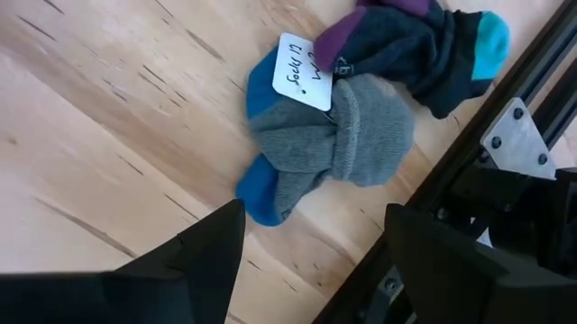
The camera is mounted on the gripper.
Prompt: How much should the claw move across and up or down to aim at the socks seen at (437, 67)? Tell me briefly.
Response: Translate 0.082 meters to the right and 0.048 meters up.

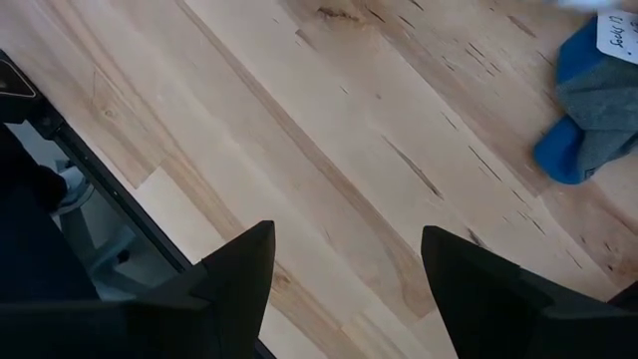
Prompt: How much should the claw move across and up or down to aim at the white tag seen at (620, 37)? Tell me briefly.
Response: Translate 0.169 meters to the right and 0.069 meters up.

